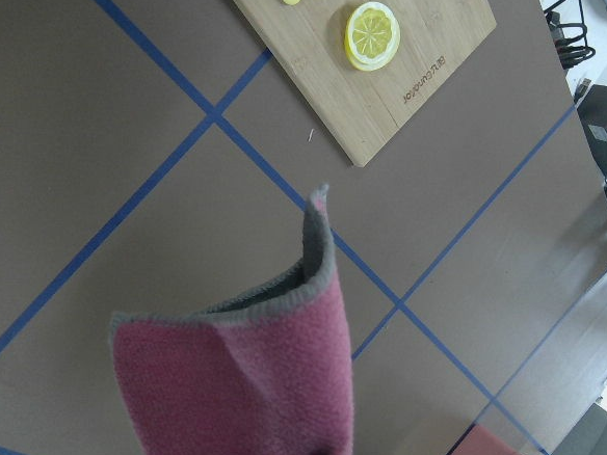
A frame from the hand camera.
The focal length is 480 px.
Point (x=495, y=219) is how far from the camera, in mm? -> 736 mm
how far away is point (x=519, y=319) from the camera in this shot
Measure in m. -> 0.872 m
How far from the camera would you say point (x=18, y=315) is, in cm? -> 44.0 cm
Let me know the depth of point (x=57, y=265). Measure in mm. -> 442 mm
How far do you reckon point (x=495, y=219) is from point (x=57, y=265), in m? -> 0.596 m
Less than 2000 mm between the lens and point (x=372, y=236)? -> Yes
